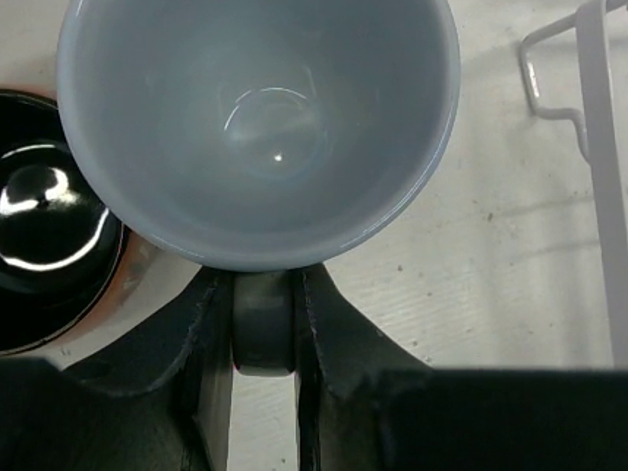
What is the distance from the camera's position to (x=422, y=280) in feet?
0.77

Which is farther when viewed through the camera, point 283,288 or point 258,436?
point 258,436

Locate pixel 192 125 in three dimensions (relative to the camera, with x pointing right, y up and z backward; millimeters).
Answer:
(-32, 29, -148)

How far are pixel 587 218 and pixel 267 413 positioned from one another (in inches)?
6.18

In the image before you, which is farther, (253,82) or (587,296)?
(587,296)

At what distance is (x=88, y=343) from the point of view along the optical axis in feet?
0.69

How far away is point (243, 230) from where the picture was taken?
0.13 m

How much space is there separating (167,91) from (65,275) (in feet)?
0.30

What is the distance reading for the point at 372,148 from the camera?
0.445 feet

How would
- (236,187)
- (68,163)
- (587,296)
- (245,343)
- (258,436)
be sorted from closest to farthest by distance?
1. (245,343)
2. (236,187)
3. (68,163)
4. (258,436)
5. (587,296)

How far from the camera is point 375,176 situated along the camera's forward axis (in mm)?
129

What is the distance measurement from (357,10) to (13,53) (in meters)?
0.14

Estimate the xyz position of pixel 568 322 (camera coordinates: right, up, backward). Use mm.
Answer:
(108, -37, -248)

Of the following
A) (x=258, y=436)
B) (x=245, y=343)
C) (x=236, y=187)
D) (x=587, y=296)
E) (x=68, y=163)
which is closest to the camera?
(x=245, y=343)

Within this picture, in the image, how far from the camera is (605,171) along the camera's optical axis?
194 mm

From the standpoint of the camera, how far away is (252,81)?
15.4 centimetres

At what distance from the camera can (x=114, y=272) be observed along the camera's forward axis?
0.504 feet

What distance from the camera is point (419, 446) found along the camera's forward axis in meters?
0.03

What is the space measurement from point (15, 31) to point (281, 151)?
12.1 centimetres

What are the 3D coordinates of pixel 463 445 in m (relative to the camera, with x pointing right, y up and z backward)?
(0.008, -0.012, -0.034)

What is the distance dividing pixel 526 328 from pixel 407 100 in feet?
0.50

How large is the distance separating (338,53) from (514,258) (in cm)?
13.8

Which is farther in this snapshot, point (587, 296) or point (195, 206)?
point (587, 296)
